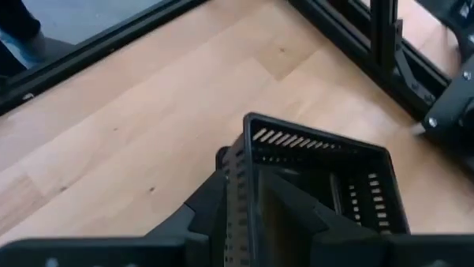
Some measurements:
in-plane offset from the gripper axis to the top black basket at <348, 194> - right: 115 mm / down: 81 mm
